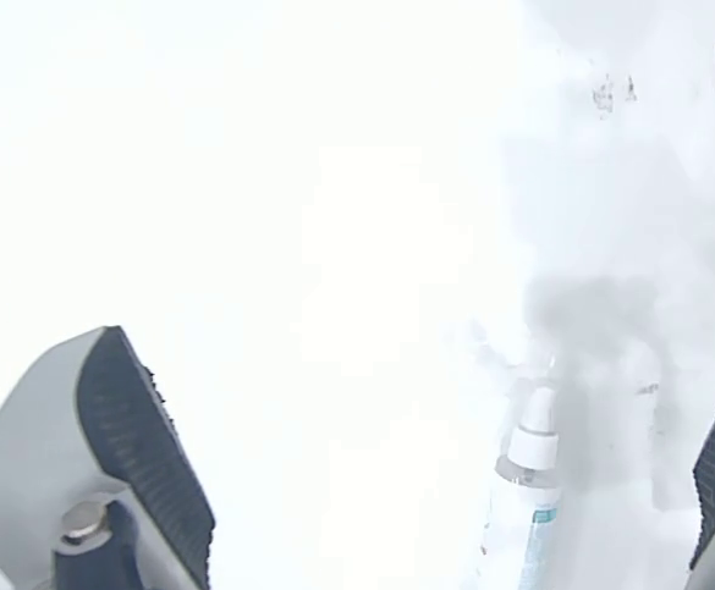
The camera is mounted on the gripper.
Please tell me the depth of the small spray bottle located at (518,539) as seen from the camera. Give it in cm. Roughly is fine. Approximately 30 centimeters.
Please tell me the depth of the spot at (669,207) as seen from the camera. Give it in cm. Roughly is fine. Approximately 31 centimeters.
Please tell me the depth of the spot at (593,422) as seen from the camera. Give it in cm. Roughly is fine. Approximately 32 centimeters.
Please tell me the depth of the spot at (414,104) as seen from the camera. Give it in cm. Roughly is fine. Approximately 33 centimeters.
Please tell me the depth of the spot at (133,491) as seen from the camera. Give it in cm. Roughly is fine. Approximately 9 centimeters.
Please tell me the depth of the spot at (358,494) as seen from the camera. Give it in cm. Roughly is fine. Approximately 36 centimeters.
